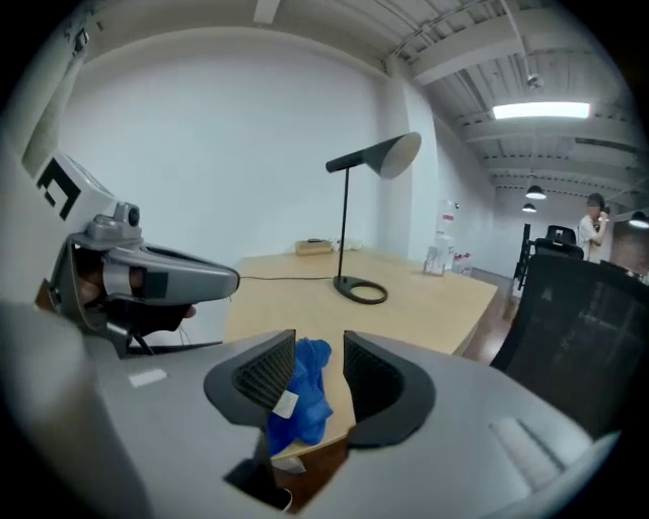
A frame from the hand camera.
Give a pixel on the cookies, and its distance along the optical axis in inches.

cookies not visible

